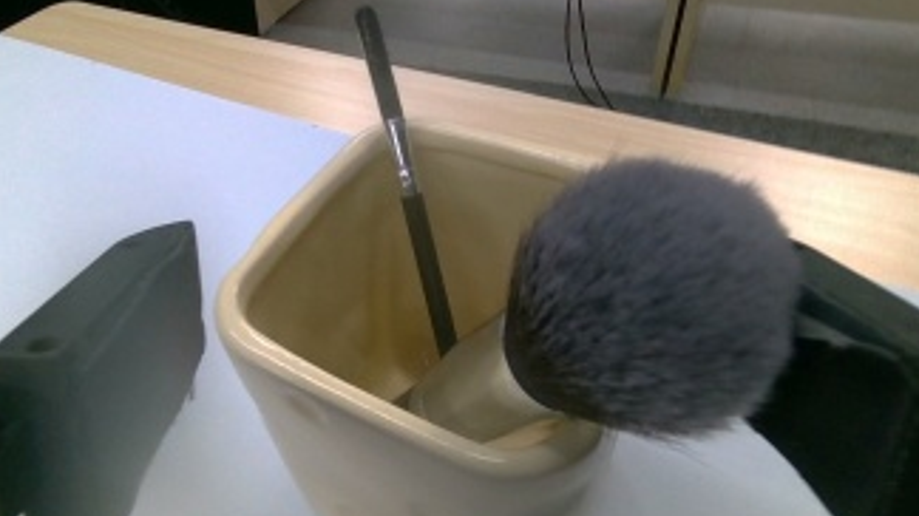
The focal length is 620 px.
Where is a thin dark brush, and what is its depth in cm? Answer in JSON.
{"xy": [404, 180], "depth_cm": 16.1}
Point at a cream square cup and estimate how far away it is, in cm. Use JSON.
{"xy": [361, 457], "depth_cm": 12.0}
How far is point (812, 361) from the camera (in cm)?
6.9
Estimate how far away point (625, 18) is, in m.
1.345
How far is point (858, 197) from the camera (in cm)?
30.0
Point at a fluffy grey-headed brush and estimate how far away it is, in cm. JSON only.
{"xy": [650, 293], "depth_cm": 6.9}
